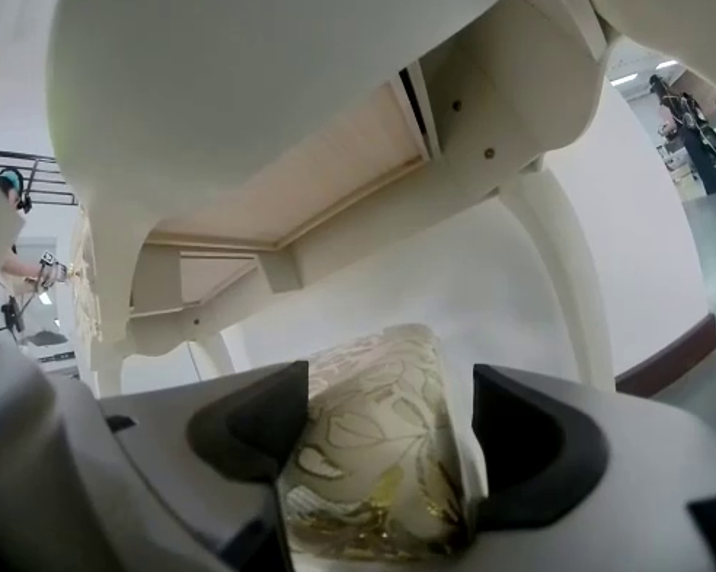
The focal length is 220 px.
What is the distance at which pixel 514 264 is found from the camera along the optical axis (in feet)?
1.148

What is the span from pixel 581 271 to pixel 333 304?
1.656 feet

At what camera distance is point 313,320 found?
59.2 centimetres

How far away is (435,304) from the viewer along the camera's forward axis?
435 mm

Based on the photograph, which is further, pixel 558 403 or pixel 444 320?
pixel 444 320

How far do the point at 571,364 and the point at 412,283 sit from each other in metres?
0.373

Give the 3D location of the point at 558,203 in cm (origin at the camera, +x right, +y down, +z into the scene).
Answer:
(28.8, -11.3, 22.8)

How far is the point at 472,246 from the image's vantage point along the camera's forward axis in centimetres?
38.1

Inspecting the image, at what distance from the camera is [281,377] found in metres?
0.077

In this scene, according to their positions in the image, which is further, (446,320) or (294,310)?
(294,310)

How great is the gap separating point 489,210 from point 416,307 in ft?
0.807

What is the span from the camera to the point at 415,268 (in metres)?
0.440

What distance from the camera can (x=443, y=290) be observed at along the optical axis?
0.423 m

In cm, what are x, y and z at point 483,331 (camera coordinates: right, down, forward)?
(24.7, 9.5, 39.6)

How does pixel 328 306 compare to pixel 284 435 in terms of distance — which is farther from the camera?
pixel 328 306

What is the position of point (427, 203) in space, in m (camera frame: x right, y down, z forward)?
(0.114, -0.137, 0.336)

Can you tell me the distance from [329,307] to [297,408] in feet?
1.566

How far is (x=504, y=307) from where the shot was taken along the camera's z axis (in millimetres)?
370

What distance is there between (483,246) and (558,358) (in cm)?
27.6

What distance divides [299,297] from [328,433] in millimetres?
536

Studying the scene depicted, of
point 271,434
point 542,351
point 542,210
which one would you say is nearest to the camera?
point 271,434

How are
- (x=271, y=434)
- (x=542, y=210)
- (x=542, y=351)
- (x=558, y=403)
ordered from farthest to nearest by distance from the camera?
(x=542, y=351), (x=542, y=210), (x=271, y=434), (x=558, y=403)

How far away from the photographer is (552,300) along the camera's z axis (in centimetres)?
32.3
